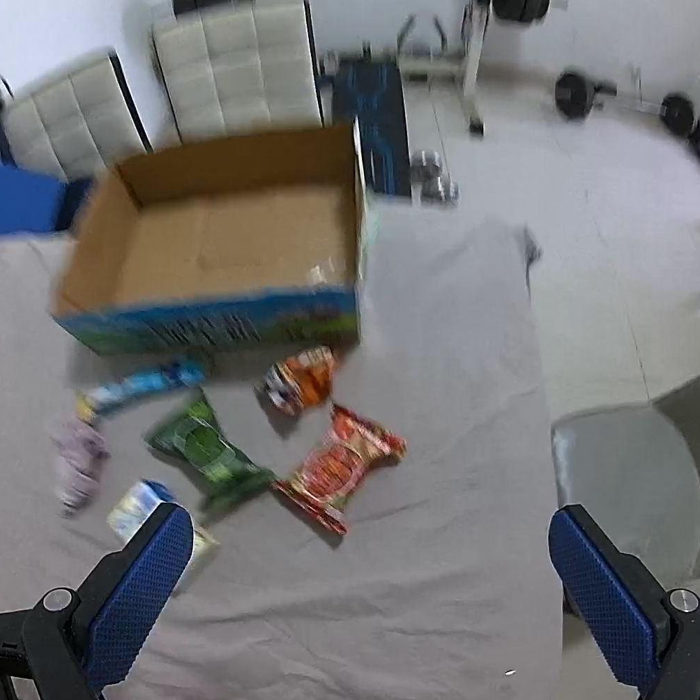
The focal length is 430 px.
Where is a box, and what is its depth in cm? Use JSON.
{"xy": [212, 323], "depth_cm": 35.6}
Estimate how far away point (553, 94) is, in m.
1.80
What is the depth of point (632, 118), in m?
1.78
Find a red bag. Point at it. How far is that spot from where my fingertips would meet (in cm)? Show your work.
Where the fingertips would meet: pixel (375, 504), depth ≈ 12.9 cm
Red bag: pixel (342, 468), depth ≈ 37.7 cm
Forward = object depth - fingertip depth = 37.7 - 12.9 = 24.8 cm
Right of the fingertips ≈ -2.7 cm
Down from the fingertips ≈ 3.7 cm
Total distance = √(forward² + right² + down²) = √(24.8² + (-2.7)² + 3.7²) = 25.2 cm
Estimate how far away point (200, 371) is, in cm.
40.8
